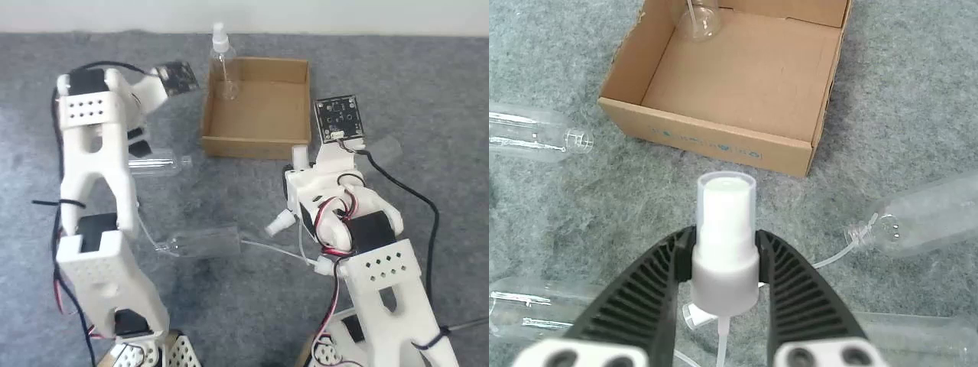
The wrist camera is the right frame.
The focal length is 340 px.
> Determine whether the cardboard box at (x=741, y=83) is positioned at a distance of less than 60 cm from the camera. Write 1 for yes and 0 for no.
1
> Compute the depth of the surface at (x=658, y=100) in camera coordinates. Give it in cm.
That's 31.0 cm.
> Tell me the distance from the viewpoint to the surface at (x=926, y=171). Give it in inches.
10.1 in from the camera.
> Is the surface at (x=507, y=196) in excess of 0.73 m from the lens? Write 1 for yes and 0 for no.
0
